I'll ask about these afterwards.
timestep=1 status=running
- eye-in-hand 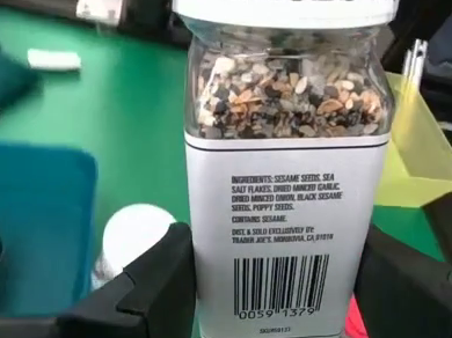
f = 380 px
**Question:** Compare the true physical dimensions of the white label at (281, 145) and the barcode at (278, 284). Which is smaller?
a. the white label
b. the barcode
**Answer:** b

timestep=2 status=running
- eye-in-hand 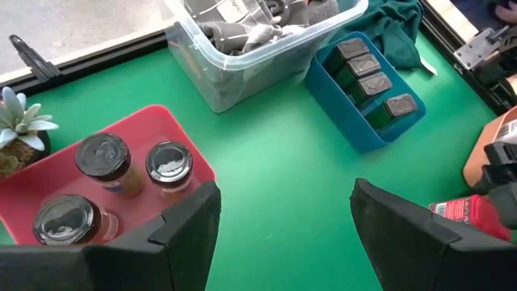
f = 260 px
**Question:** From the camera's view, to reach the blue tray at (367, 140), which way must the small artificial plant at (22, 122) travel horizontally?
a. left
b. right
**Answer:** b

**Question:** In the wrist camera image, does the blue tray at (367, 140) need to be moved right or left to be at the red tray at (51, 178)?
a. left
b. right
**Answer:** a

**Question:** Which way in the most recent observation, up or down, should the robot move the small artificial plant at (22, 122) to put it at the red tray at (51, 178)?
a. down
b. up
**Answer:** a

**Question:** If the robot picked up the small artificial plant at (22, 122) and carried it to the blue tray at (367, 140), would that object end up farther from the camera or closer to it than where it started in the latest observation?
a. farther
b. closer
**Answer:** a

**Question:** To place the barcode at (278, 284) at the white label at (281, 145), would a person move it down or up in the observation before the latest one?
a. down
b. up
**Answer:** b

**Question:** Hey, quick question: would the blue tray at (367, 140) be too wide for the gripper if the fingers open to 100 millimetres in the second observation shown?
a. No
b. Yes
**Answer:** b

